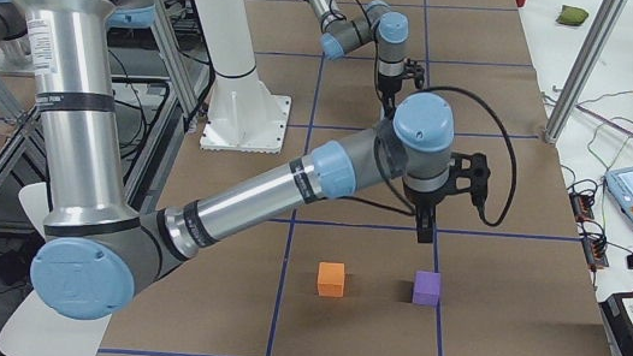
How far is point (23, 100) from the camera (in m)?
1.586
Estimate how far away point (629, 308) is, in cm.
114.0
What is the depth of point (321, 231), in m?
1.229
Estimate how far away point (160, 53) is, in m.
1.254
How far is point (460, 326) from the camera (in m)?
1.074
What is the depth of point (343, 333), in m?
1.058
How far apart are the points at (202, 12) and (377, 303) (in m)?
0.859
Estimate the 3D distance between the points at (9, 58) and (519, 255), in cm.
196.1
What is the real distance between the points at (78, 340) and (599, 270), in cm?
163.3
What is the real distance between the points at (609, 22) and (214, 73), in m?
1.067
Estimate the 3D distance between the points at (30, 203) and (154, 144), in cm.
117.0
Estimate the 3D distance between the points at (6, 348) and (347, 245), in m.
1.187
